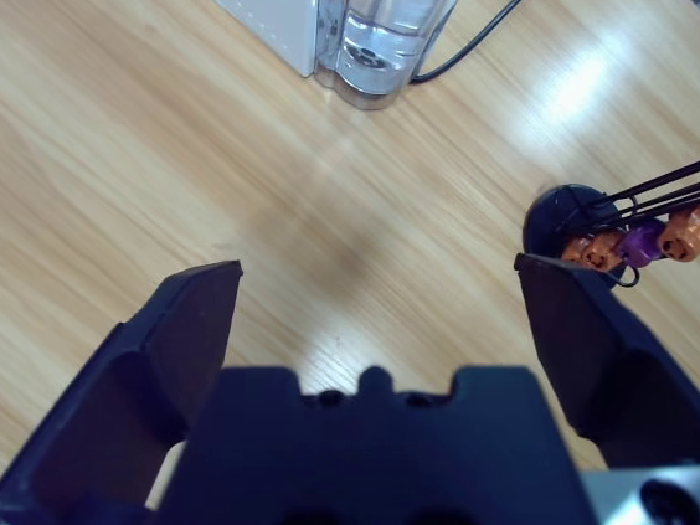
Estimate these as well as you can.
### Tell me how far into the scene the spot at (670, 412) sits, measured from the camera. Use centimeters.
About 5.9cm.

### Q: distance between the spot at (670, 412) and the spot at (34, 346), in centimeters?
About 35.4cm.

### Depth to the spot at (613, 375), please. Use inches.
About 2.8in.

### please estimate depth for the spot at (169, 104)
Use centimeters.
About 30.8cm.

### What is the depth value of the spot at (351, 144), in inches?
About 12.8in.

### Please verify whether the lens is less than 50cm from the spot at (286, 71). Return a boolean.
True

